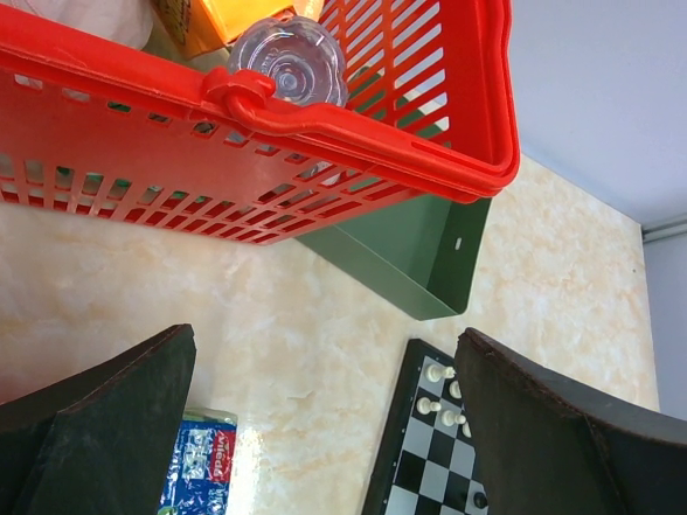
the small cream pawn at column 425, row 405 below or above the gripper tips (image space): Below
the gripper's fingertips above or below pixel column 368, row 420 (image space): Above
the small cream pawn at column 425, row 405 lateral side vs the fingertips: Right
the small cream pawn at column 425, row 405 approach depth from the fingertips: 0.12 m
